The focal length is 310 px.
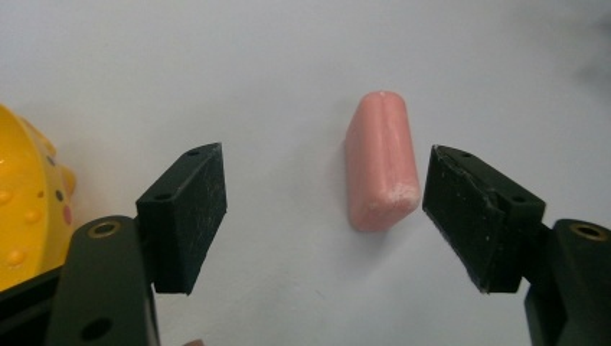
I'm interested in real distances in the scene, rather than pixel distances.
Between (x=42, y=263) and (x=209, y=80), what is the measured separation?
0.166 metres

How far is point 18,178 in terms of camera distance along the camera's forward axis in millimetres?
173

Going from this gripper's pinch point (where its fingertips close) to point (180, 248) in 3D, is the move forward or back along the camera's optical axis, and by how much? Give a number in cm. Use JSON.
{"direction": "back", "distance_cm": 3.1}

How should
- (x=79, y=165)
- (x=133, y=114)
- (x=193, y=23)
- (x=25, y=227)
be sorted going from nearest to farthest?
(x=25, y=227), (x=79, y=165), (x=133, y=114), (x=193, y=23)

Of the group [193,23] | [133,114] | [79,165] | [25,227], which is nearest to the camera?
[25,227]

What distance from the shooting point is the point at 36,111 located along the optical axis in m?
0.221

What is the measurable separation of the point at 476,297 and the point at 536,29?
0.285 m

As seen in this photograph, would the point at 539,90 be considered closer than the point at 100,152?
No

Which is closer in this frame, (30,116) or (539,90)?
(30,116)

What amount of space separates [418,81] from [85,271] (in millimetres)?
267

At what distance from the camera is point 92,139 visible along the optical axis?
0.216 metres

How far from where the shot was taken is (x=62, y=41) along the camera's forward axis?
9.88 inches

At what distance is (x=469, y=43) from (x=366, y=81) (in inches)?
4.63

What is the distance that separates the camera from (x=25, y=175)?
0.174m

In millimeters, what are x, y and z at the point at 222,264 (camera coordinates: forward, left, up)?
(188, 50, -55)

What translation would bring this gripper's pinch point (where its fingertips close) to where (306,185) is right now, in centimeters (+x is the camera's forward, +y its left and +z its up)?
(10.8, 0.4, -1.3)

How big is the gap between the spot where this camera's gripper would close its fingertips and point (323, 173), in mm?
113

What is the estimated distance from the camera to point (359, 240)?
20.2cm

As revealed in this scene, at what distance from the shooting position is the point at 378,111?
18.3cm

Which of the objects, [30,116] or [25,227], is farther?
[30,116]

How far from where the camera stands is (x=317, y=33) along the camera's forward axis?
281mm

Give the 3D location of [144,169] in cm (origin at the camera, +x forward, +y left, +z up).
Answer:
(21.0, 10.8, 0.3)

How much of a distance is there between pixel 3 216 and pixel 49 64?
136mm

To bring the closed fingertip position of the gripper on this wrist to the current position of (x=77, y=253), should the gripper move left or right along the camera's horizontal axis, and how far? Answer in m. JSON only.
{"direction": "left", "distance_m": 0.053}

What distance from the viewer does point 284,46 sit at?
270 millimetres

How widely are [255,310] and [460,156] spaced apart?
0.458 ft

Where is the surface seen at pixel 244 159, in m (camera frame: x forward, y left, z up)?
(0.220, 0.043, 0.010)
